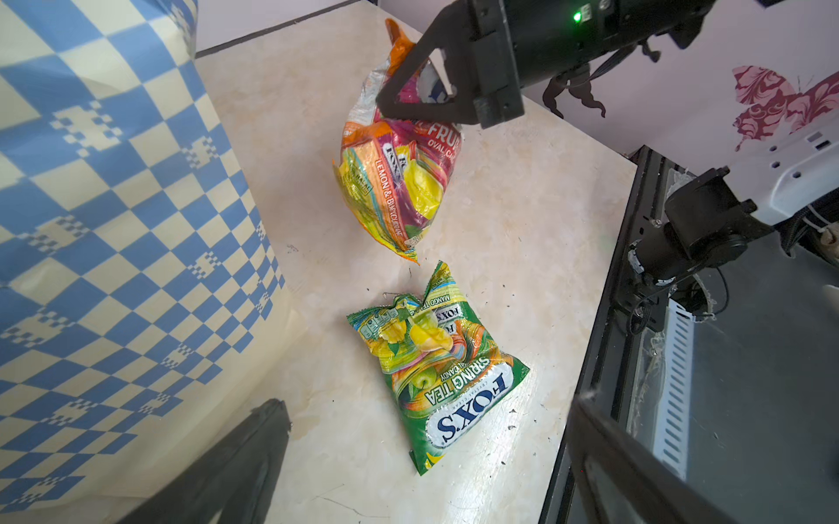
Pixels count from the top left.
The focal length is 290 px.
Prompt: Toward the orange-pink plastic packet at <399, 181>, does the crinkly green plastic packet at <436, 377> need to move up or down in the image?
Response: up

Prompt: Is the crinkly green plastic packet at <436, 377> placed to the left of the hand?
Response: No.

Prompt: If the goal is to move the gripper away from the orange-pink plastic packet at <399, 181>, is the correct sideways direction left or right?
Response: right

